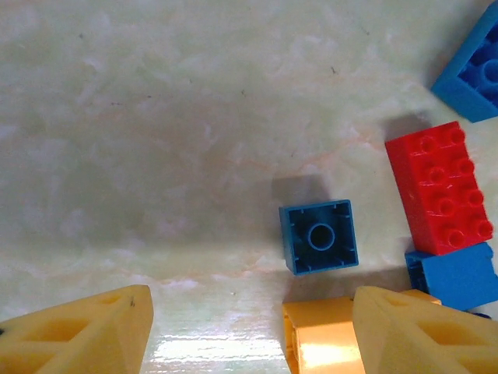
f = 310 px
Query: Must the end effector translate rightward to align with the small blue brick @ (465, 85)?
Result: yes
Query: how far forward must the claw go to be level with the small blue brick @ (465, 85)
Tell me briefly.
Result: The approach-axis offset between the TCP and the small blue brick @ (465, 85) is 0.091 metres.
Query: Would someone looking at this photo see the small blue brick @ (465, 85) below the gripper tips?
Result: No.
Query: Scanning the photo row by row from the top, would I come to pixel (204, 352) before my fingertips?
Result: No.
